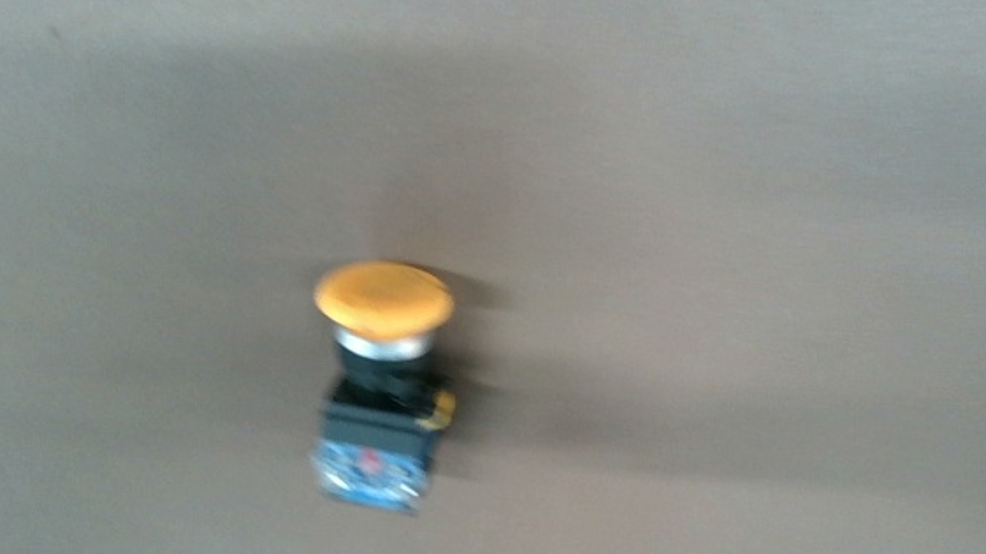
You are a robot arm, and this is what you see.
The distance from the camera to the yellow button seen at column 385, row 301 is 0.200 meters.
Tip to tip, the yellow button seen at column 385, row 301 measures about 0.041 meters.
